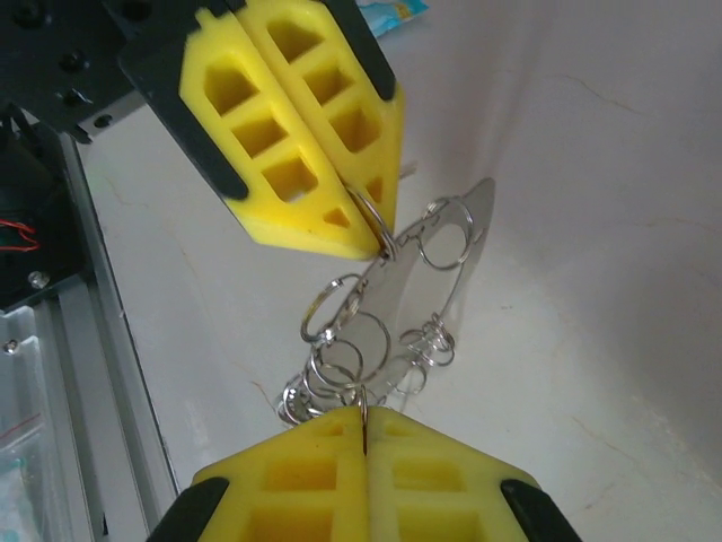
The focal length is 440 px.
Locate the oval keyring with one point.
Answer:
(340, 366)

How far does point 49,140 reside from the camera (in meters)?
0.407

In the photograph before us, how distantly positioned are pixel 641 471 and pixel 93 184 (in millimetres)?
449

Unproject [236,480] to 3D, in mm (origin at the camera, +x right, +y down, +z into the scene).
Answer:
(-18, 30, 63)

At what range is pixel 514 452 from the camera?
0.800 feet

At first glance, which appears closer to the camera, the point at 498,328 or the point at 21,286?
the point at 498,328

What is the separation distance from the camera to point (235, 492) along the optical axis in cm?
6.0

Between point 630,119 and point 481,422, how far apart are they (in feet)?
0.892

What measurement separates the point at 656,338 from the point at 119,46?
301mm

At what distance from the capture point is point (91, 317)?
0.319 metres

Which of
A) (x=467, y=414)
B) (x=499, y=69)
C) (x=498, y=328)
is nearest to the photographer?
(x=467, y=414)

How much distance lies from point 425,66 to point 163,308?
1.020ft

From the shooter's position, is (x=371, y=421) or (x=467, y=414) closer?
(x=371, y=421)

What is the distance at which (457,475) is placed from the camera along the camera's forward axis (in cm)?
6.9

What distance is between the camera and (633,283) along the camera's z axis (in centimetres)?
28.3

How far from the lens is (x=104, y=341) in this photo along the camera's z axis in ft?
1.011

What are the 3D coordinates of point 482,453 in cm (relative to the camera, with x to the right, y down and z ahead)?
(2.0, 2.9, 7.1)

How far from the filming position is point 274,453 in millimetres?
71
